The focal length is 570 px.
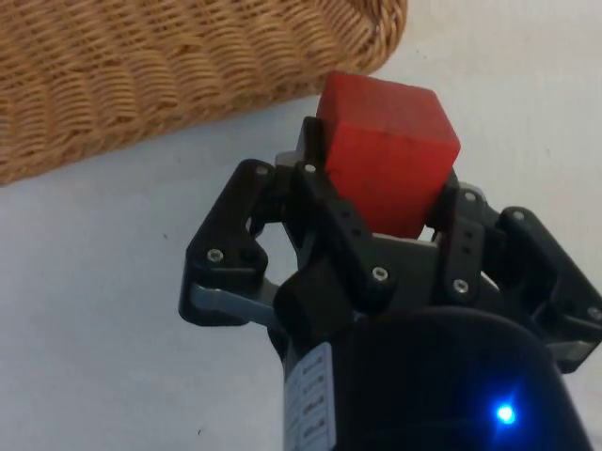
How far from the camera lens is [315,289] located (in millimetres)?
141

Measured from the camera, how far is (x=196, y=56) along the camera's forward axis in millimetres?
332

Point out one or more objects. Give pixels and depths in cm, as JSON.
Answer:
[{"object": "cube", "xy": [388, 163], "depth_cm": 19.8}]

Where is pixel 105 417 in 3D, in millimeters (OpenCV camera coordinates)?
(-190, 176, 557)

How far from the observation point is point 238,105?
326 millimetres

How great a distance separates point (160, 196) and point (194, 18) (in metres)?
0.14

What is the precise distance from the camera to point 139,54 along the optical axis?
1.098 feet

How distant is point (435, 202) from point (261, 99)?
0.15 m

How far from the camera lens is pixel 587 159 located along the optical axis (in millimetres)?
443

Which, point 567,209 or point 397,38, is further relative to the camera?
point 567,209

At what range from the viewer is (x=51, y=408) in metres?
0.54

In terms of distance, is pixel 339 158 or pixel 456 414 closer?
pixel 456 414

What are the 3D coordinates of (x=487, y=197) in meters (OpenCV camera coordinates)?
(0.146, -0.030, 0.454)

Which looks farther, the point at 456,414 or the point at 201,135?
the point at 201,135

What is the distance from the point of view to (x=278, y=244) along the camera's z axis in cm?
45.7

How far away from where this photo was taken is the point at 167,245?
0.44 m

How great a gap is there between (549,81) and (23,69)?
340 millimetres

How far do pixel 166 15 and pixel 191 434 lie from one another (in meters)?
0.42
